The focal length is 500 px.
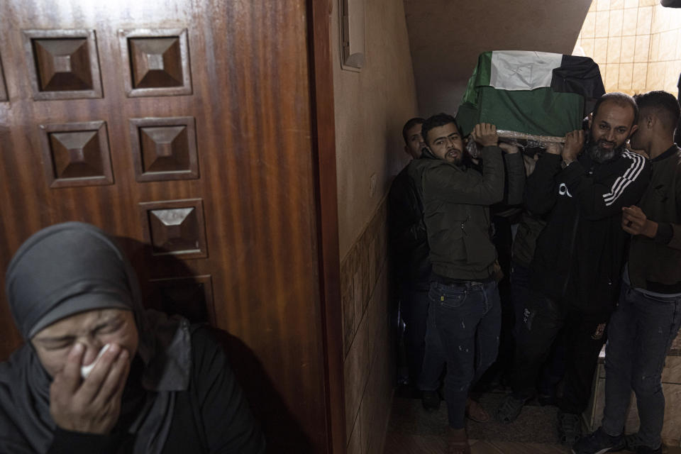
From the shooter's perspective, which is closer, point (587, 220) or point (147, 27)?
point (147, 27)

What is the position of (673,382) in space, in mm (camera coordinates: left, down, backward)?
(-1613, 754, -2412)

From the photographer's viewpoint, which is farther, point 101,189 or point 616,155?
point 616,155

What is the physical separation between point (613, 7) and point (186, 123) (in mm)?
5379

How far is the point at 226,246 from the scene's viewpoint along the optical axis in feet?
4.06

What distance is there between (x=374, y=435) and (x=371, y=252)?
2.77 ft

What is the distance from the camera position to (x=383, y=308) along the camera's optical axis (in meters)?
2.62

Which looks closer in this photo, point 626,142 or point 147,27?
point 147,27

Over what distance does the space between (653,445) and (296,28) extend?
2470 millimetres

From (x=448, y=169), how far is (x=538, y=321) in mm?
919

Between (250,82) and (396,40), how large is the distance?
2.03 meters

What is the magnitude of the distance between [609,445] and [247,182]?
2.28 meters

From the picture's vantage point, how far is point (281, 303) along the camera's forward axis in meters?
1.30

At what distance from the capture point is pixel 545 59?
7.18 ft

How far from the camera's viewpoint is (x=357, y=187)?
1.85 metres

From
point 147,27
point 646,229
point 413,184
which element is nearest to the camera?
point 147,27

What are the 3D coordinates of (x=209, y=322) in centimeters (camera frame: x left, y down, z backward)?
(33, 24, -127)

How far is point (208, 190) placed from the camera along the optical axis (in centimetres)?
119

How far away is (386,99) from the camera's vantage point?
2.65 metres

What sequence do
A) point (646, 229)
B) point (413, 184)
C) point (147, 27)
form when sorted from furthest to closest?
1. point (413, 184)
2. point (646, 229)
3. point (147, 27)

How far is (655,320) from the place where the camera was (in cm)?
219

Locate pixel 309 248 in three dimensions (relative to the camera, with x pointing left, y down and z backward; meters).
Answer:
(0.08, 0.06, -1.28)

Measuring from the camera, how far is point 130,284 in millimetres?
967
